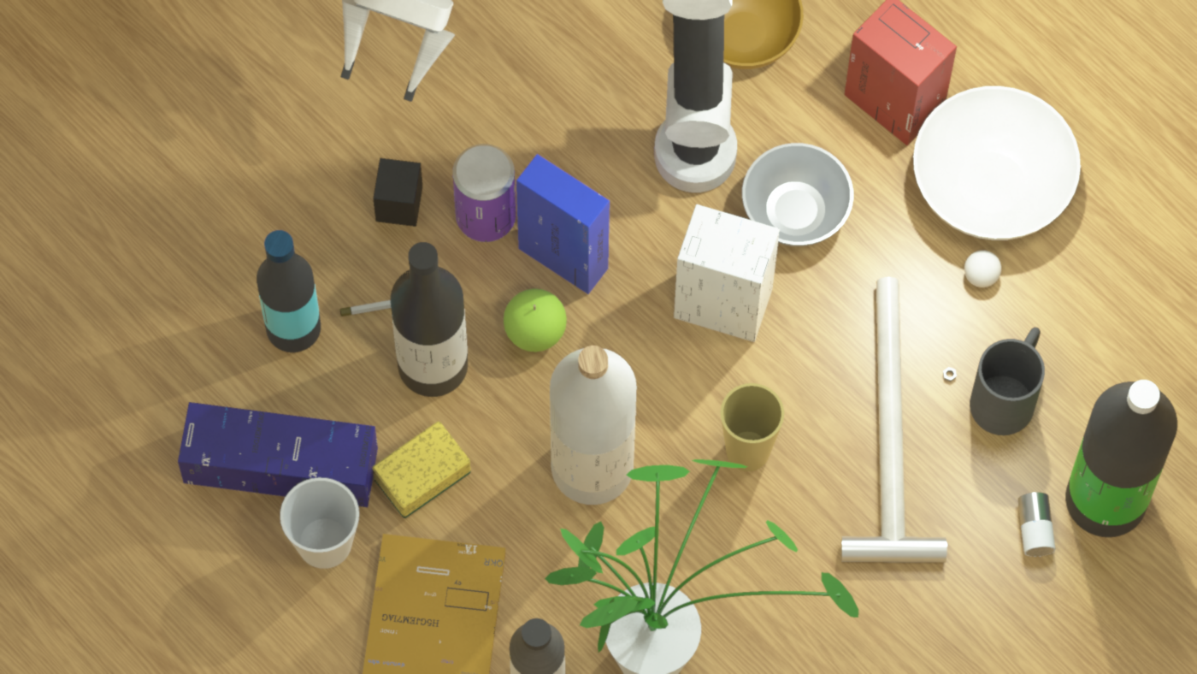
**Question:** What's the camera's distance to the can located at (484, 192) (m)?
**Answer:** About 4.3 m

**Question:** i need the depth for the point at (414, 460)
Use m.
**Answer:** About 4.3 m

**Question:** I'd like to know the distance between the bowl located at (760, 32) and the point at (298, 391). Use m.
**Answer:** About 0.7 m

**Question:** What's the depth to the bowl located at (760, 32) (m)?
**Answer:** About 4.5 m

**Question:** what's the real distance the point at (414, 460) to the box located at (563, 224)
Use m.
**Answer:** About 0.3 m

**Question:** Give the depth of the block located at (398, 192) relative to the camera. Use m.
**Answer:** About 4.4 m

